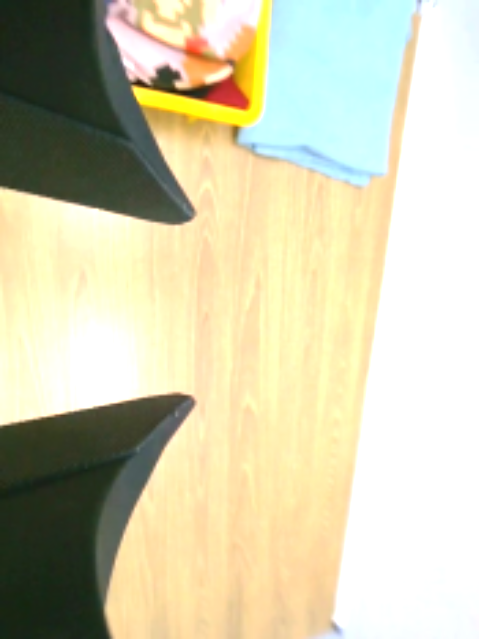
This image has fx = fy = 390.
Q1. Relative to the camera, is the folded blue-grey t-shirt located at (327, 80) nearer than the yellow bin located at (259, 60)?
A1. no

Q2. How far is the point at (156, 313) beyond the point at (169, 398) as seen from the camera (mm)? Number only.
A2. 338

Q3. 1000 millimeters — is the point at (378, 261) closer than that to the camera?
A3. yes

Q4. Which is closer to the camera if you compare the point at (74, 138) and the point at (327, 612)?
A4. point at (74, 138)

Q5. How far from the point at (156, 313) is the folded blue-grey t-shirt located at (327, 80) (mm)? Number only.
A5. 351

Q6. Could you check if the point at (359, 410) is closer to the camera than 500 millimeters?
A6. no

